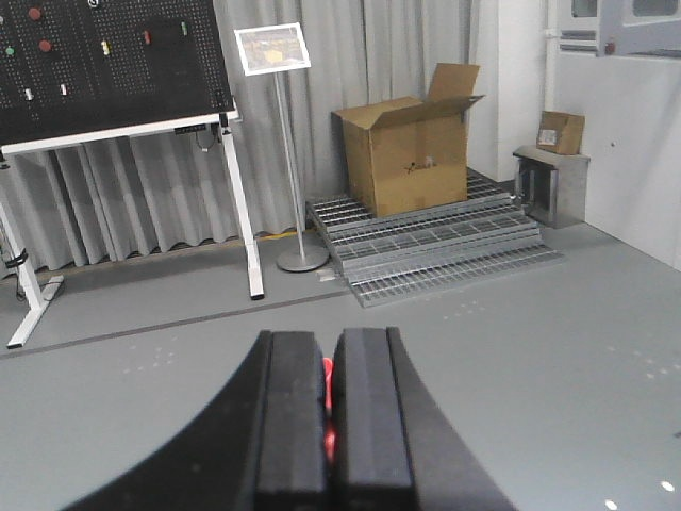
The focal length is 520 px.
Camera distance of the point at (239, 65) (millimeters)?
The depth is 2641 millimeters.

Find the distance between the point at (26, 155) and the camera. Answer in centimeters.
Roughly 259.0 centimeters.

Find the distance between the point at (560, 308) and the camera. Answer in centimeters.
Close to 202.8 centimeters.

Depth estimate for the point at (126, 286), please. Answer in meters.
Around 2.589 meters.

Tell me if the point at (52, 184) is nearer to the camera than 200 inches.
yes

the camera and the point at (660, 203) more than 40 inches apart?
yes

